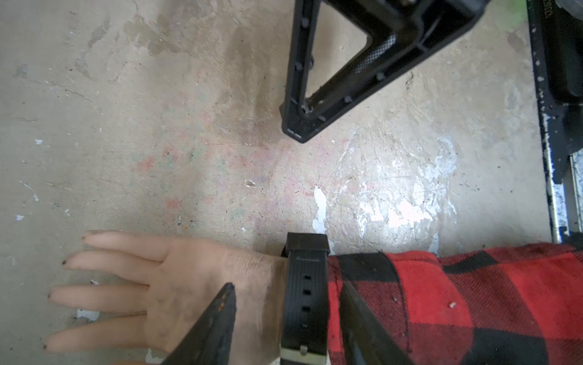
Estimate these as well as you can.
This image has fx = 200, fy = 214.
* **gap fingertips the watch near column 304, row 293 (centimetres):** 1.3
